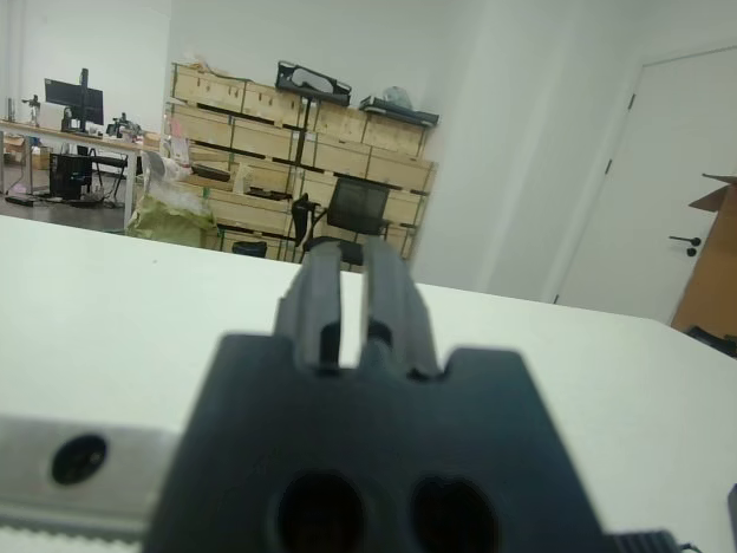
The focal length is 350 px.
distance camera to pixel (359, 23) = 274.1 cm
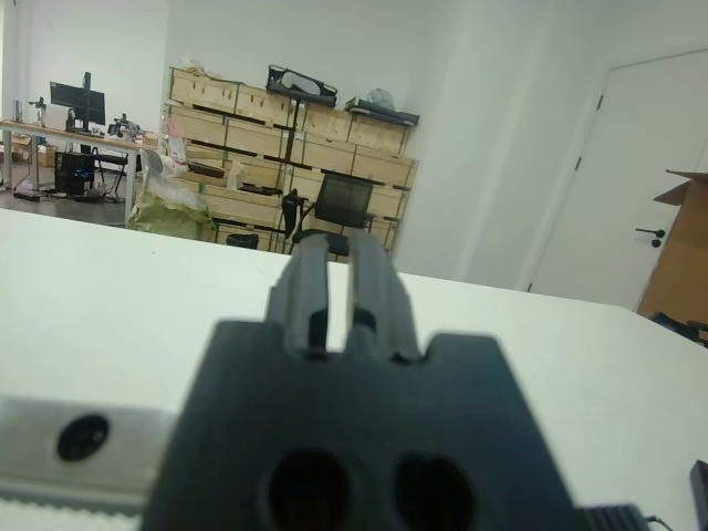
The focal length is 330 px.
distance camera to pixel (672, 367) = 46.0 cm
